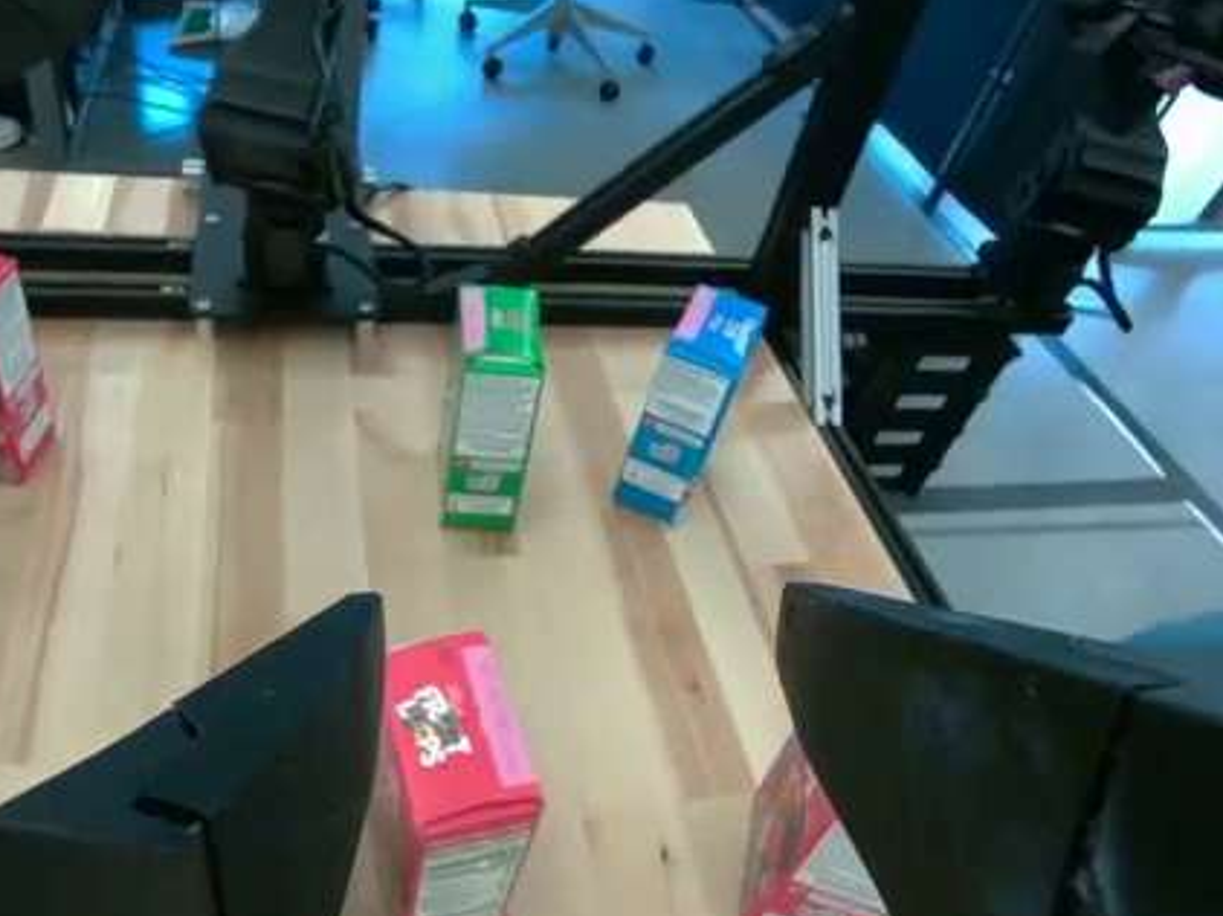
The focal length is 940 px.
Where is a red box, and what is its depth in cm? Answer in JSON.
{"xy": [462, 792], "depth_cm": 30.4}
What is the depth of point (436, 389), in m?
0.640
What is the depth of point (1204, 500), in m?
2.371
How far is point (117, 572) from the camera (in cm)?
49.3
